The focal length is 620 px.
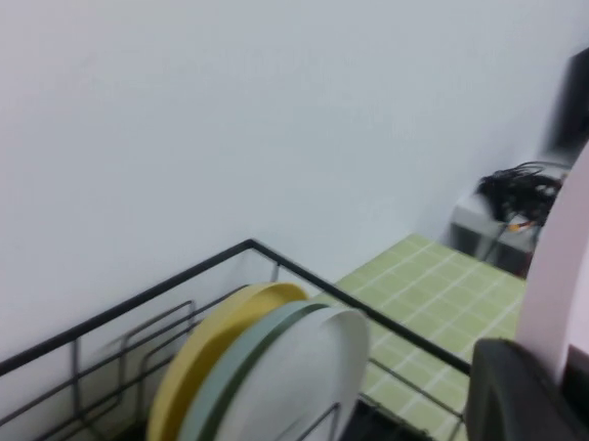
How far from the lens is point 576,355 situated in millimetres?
102

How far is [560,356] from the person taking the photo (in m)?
0.100

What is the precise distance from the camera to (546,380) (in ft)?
0.309

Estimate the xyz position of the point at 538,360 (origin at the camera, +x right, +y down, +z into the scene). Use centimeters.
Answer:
(4.0, 2.3, 10.2)

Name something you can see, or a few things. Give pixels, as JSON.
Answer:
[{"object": "yellow plate", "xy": [214, 349]}, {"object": "white plate", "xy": [310, 380]}, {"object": "green plate", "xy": [265, 345]}]

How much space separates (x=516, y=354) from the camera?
103mm

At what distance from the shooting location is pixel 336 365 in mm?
534

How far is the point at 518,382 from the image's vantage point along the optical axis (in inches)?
3.66

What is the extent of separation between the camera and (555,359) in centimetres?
10.0

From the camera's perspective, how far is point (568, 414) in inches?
3.29
